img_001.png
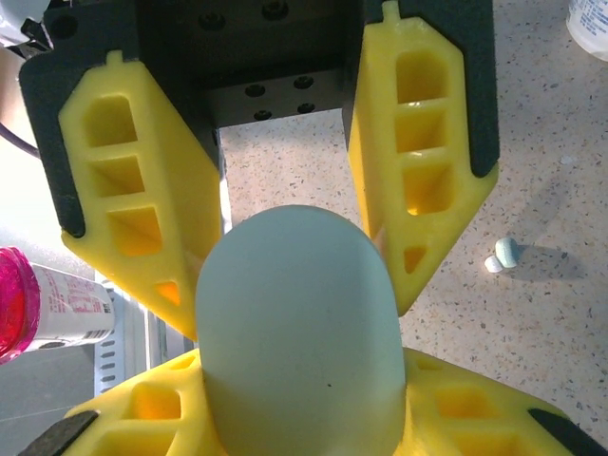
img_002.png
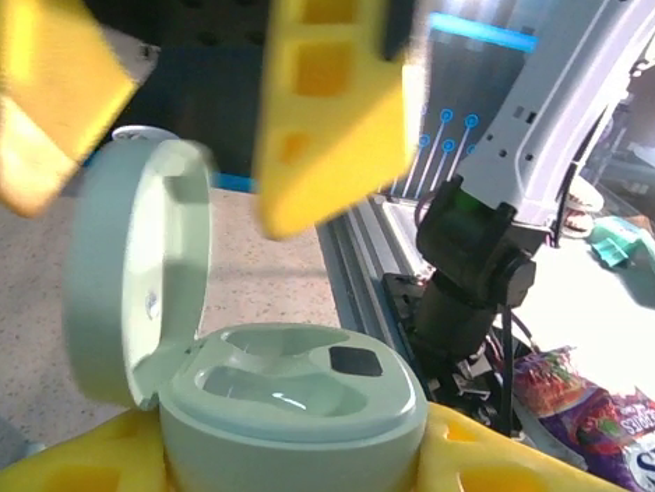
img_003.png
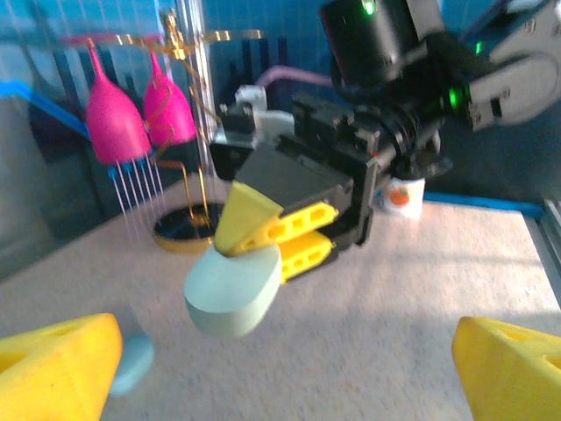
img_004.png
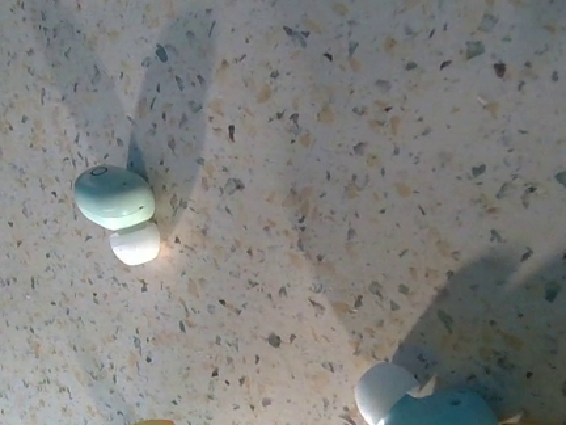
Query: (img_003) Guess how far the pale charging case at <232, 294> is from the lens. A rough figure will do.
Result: It's 154 mm away.
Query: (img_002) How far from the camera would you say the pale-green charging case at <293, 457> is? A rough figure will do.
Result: Somewhere near 62 mm.
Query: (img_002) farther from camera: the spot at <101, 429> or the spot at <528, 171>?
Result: The more distant is the spot at <528, 171>.
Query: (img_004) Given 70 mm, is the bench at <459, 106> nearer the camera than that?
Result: No.
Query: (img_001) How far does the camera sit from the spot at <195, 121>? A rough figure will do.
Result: The spot at <195, 121> sits about 109 mm away.
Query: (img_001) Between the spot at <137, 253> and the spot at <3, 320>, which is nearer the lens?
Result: Going with the spot at <137, 253>.
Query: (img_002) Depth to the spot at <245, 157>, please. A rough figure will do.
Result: 708 mm.
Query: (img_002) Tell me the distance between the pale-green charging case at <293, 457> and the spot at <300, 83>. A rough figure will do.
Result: Around 64 mm.
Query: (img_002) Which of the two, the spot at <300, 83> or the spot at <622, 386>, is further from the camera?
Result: It's the spot at <622, 386>.
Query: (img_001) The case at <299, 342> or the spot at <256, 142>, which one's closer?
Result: The case at <299, 342> is closer to the camera.
